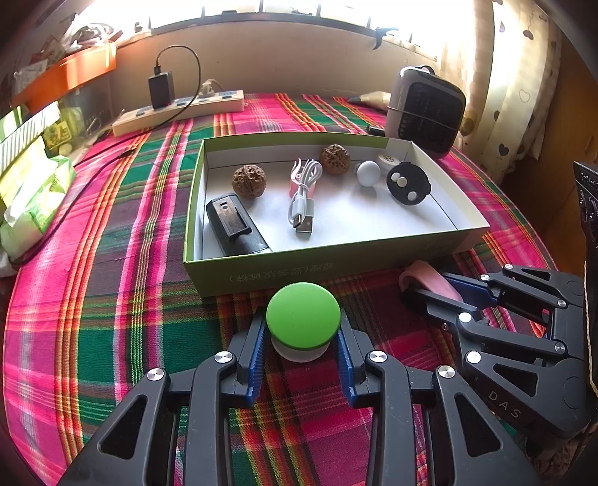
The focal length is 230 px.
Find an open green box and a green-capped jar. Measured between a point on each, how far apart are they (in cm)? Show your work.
Open green box: pixel (336, 267), depth ≈ 13.3 cm
Green-capped jar: pixel (304, 316), depth ≈ 10.0 cm
Gap in the image plane ≈ 2.8 cm
Depth gap = 13.3 - 10.0 = 3.3 cm
Total distance = √(gap in the image plane² + depth gap²) = √(2.8² + 3.3²) = 4.3 cm
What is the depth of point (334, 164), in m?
0.206
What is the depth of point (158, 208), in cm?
17.6
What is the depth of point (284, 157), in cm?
22.3
